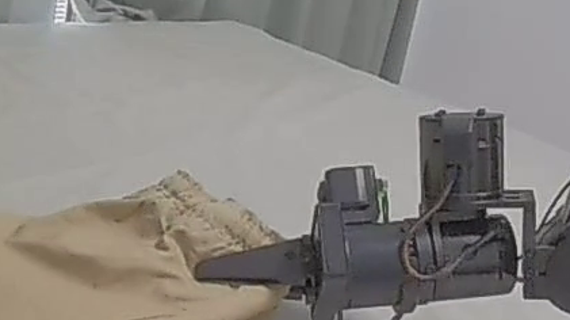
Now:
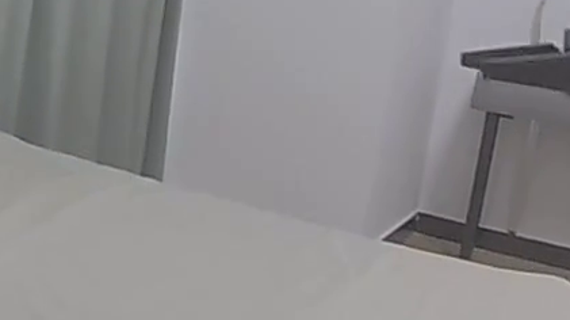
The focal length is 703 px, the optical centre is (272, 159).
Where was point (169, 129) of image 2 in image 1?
[408, 47]
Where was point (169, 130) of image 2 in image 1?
[408, 49]
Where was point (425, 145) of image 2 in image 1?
out of view
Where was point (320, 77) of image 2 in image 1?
out of view
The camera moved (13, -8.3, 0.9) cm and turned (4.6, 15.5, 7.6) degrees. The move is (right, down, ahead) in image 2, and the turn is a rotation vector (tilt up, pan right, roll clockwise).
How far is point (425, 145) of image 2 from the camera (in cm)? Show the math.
Match in image 1: out of view, so can't triangulate
Depth by eye: about 272.2 cm
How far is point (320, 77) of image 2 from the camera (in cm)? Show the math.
Match in image 1: out of view, so can't triangulate
Depth by eye: about 229.7 cm
